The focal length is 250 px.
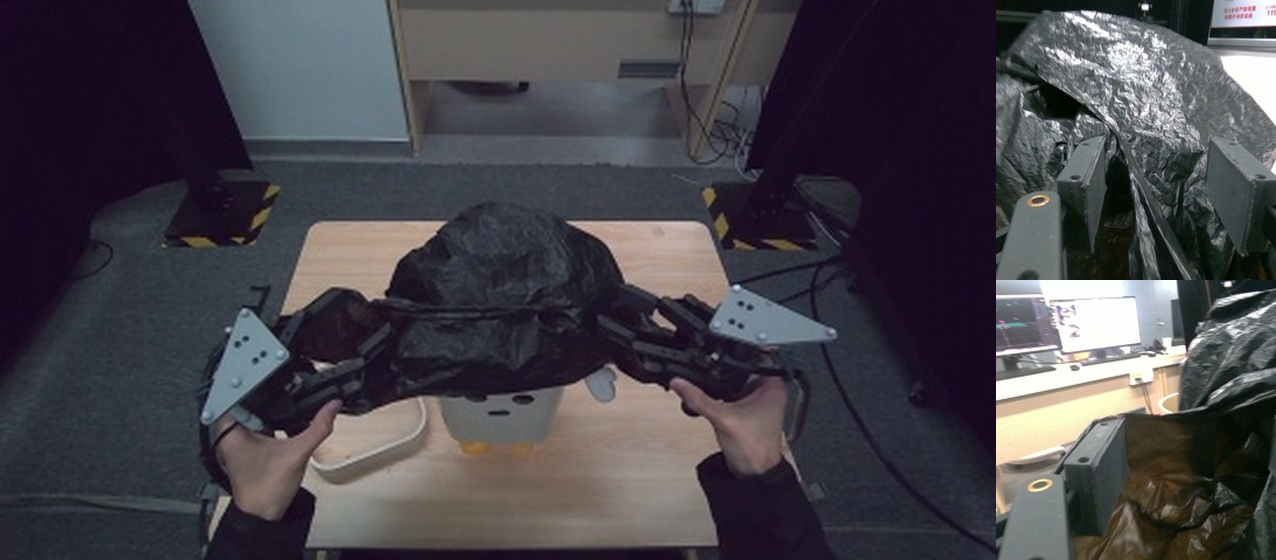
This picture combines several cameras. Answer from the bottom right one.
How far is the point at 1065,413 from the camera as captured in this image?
5.255ft

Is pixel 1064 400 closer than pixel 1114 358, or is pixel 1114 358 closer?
pixel 1064 400

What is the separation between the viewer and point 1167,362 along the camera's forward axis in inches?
71.69

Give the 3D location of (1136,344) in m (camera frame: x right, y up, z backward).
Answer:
(0.011, 0.615, -2.089)

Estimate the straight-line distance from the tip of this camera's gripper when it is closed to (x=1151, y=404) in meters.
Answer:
1.758

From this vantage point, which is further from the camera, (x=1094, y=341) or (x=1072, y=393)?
(x=1094, y=341)

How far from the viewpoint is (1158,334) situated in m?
3.078

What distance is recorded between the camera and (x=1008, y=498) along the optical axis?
1.773 meters

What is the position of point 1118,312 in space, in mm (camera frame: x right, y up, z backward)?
(-131, 817, -1952)

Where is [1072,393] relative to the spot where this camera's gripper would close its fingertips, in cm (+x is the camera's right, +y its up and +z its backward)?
(-39.9, 16.5, -147.6)

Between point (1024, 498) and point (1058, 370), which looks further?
point (1058, 370)

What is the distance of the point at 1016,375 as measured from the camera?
1.670 metres

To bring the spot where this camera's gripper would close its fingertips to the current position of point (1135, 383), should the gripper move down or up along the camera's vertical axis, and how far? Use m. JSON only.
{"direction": "up", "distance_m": 0.257}

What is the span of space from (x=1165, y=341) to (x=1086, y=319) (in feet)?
2.566

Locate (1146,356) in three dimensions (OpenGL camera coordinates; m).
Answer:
(0.080, 0.480, -1.923)

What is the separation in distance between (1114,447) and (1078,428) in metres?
1.609

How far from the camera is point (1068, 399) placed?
1.588 metres

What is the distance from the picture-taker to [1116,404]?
173.5 centimetres

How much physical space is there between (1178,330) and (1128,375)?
103.5 centimetres

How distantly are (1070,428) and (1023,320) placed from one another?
2.493ft

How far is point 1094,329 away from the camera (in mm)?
1916

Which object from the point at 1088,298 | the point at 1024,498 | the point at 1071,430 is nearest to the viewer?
the point at 1024,498

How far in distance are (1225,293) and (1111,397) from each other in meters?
0.969

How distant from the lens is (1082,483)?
0.250 ft

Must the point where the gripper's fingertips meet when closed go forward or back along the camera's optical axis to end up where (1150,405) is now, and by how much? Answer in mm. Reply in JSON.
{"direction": "forward", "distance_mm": 1746}

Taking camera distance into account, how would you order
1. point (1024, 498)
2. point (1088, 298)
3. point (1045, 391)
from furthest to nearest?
point (1088, 298) > point (1045, 391) > point (1024, 498)

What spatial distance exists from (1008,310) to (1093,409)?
79.0cm
